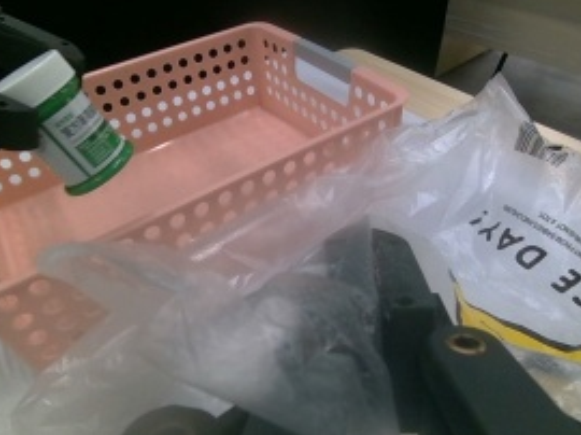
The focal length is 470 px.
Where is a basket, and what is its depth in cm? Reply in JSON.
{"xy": [233, 115], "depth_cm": 47.8}
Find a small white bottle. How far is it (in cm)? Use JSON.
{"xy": [84, 149], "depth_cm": 21.3}
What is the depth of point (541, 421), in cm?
5.4
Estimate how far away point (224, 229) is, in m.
0.287
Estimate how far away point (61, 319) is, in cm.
24.7
